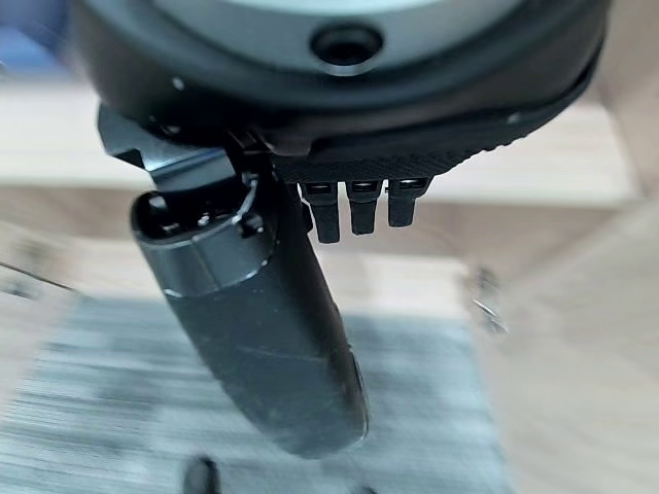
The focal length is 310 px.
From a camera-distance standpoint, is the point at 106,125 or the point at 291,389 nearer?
the point at 106,125

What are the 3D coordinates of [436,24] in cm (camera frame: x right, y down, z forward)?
(1.3, -2.9, 3.9)

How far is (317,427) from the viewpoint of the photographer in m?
0.094

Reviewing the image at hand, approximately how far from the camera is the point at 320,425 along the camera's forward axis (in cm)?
9.4

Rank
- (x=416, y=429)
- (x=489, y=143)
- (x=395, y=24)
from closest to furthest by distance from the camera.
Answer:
(x=395, y=24), (x=489, y=143), (x=416, y=429)

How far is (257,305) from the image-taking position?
0.065 metres

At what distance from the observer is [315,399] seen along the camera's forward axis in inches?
3.34

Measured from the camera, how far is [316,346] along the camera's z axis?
7.3 cm

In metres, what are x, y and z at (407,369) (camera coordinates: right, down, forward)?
(0.154, 0.221, 0.607)

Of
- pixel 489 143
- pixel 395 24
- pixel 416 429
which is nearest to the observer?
pixel 395 24

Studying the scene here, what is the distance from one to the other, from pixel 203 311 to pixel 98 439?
764mm

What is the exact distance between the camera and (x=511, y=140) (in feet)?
0.199

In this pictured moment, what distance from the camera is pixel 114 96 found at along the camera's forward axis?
0.049m

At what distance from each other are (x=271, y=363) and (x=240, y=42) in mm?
63

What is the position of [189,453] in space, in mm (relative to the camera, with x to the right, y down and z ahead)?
(-263, 371, 583)

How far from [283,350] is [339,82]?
0.181 feet

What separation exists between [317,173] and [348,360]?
0.166ft

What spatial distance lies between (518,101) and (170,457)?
0.745 meters

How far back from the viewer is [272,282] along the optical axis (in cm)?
6.3

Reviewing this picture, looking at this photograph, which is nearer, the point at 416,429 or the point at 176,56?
the point at 176,56

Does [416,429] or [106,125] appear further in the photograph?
[416,429]

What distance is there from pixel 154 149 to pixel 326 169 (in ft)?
0.107

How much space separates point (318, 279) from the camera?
0.247ft
